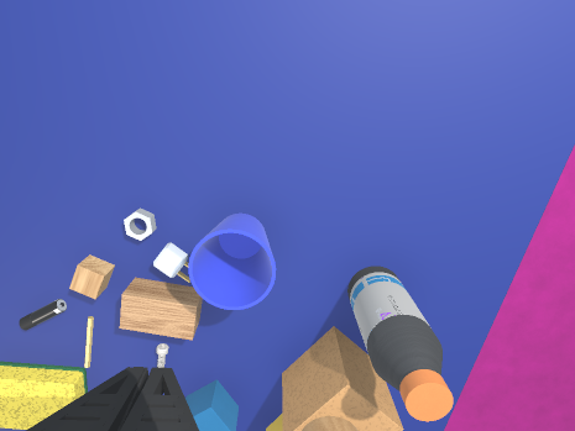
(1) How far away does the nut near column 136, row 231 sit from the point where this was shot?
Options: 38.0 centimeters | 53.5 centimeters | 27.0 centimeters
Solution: 38.0 centimeters
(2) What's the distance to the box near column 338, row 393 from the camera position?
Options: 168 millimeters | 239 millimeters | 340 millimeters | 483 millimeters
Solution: 340 millimeters
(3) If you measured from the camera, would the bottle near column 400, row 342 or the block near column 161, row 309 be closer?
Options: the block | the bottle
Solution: the bottle
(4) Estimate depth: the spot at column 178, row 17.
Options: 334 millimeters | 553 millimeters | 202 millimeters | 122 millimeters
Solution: 334 millimeters
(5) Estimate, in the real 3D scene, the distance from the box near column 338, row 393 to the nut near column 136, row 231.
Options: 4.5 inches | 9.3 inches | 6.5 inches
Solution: 9.3 inches
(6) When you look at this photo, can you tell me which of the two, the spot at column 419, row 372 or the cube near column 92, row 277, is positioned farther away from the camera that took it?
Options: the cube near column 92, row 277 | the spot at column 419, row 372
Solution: the cube near column 92, row 277
